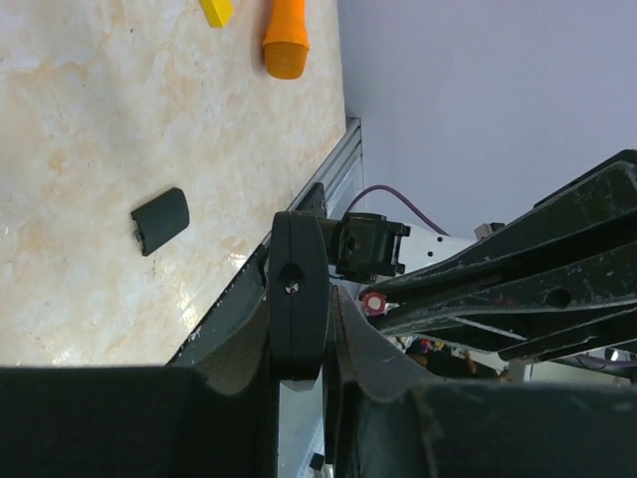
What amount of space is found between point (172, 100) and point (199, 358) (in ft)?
0.82

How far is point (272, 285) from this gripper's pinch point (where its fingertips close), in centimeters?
5.7

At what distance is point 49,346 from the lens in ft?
0.90

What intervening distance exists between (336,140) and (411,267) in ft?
0.96

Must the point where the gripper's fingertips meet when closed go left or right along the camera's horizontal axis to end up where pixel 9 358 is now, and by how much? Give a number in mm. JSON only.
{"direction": "left", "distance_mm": 181}

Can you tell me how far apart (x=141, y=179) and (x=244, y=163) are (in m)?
0.15

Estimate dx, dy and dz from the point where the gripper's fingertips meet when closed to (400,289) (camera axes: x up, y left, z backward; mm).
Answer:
(-3, -40, -44)

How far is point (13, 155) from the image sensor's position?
236mm

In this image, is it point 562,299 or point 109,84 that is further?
point 109,84

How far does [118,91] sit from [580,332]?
312mm

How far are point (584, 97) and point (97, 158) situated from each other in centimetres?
67.2

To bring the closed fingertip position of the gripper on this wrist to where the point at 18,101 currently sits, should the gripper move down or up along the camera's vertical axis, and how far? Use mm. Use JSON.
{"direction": "up", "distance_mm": 96}

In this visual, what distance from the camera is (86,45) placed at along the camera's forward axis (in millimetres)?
267

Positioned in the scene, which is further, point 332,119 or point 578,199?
point 332,119

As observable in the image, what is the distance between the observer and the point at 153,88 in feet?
1.07

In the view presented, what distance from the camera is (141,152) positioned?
32.4 cm

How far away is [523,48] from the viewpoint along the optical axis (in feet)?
2.08

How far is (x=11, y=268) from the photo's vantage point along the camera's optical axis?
24.4cm

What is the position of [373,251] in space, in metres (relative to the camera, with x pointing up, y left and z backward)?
(-0.015, -0.066, -0.522)

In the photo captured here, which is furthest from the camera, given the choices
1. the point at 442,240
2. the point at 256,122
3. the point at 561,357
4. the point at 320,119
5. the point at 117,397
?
the point at 320,119

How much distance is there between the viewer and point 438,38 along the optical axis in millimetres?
667

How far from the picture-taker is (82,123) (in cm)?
27.3

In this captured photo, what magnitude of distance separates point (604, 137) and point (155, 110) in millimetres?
662

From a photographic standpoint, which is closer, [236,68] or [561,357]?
[561,357]

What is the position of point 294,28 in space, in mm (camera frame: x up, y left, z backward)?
(217, 25, -440)

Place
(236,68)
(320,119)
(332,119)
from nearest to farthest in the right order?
(236,68)
(320,119)
(332,119)

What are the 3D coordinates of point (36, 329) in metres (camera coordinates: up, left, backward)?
(-0.057, 0.177, -0.264)
